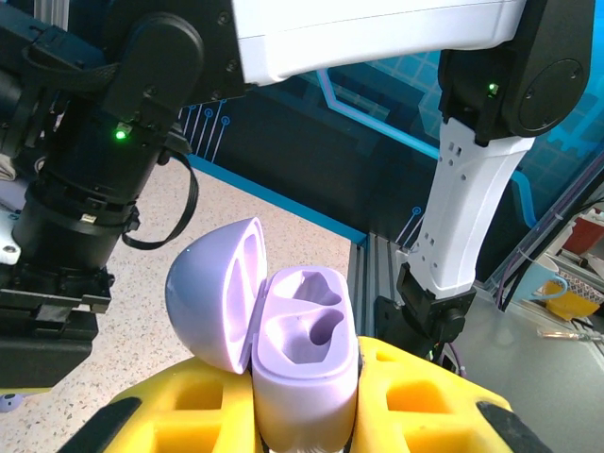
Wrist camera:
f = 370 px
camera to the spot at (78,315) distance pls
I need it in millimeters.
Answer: 233 mm
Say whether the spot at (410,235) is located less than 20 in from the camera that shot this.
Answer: No
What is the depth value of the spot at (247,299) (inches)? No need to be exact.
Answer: 3 in
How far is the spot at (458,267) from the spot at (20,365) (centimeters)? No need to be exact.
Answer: 38 cm
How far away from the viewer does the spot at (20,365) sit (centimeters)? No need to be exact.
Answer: 21 cm
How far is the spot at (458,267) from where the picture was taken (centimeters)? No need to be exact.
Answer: 39 cm
